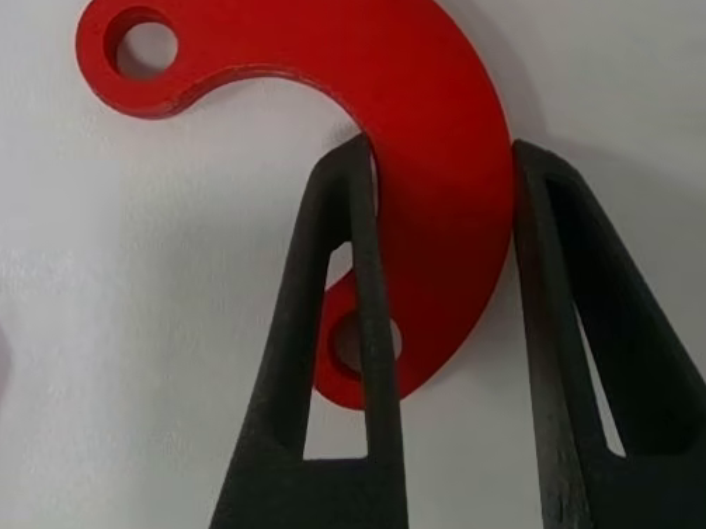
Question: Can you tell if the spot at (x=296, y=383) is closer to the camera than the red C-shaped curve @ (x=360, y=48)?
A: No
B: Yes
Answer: B

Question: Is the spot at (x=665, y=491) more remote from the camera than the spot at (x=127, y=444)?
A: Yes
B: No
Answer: B

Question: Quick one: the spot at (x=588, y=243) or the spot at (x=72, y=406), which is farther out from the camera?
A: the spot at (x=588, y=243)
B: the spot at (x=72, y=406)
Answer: B

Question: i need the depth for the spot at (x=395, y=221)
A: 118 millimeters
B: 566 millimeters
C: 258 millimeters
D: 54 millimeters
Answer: A

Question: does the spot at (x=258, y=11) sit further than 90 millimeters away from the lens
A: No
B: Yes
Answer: B

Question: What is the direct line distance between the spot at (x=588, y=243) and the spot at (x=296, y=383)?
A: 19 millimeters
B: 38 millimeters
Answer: B

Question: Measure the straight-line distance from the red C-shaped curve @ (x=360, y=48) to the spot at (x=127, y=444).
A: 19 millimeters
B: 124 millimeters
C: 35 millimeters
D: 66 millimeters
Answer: D

